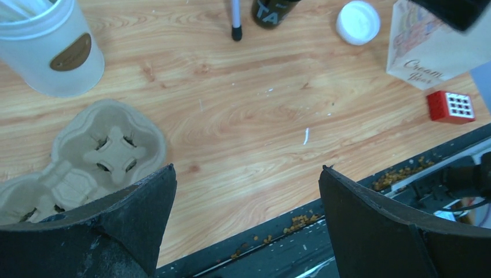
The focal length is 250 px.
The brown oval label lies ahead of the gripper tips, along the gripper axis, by 17.6 centimetres.
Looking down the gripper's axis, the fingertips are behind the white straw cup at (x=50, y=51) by 15.9 centimetres.
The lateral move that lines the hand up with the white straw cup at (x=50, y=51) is 21.3 centimetres left.
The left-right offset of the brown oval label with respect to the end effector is 21.2 centimetres left.
